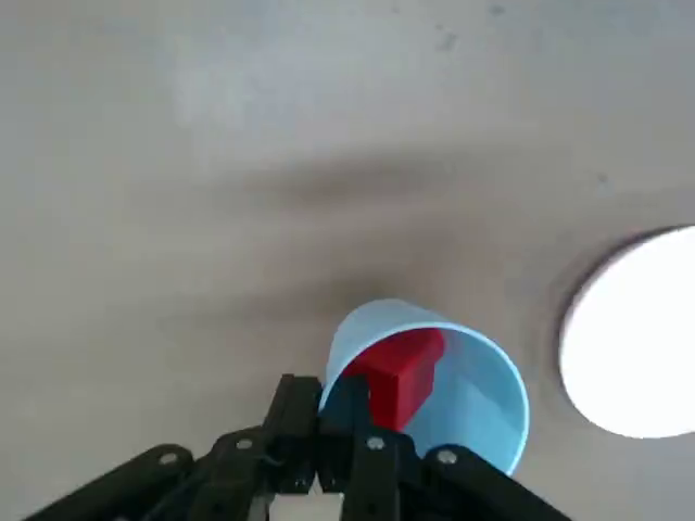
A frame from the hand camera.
### Kindly provide the distance between pixel x=201, y=405 and pixel x=158, y=319. I need it in cm. Just the number.
8.2

### Kindly provide the distance between pixel x=93, y=203 and pixel x=493, y=179. I need it in cm. Just the number.
27.6

### Kindly provide the distance between pixel x=430, y=92 and pixel x=656, y=371. I need it in cm. Just the number.
28.9

### which one closer to camera, pixel x=238, y=29 or pixel x=158, y=319?
pixel x=238, y=29

### Can you see whether pixel x=493, y=179 or pixel x=656, y=371 is farther from the camera?
pixel x=656, y=371

